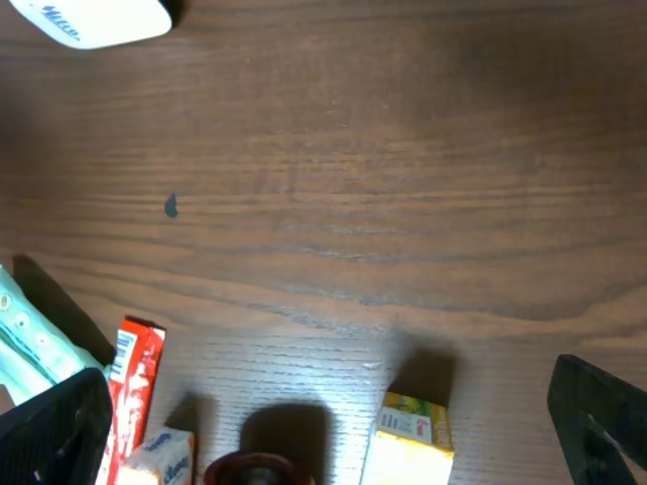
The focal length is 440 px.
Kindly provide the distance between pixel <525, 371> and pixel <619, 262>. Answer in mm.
79 mm
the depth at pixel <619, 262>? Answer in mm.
239 mm
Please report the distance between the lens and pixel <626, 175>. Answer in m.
0.238 m
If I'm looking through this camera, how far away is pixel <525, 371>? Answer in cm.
24.9 cm
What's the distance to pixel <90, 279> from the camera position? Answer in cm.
30.9 cm
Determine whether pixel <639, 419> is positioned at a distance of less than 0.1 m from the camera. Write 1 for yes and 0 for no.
1
